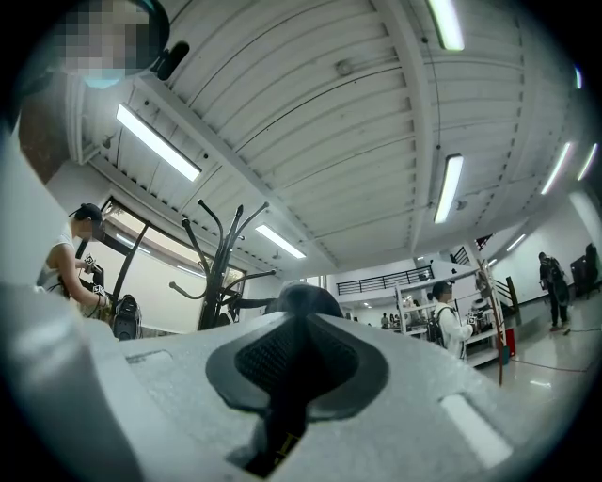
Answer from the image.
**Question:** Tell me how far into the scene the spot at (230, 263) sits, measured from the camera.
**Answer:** about 334.7 centimeters

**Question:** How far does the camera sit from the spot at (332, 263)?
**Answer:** about 338.5 centimeters

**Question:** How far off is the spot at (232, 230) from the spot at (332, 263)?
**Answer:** about 308.1 centimeters

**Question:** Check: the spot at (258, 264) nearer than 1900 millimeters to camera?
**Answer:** no

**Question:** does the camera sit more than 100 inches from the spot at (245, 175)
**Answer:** no

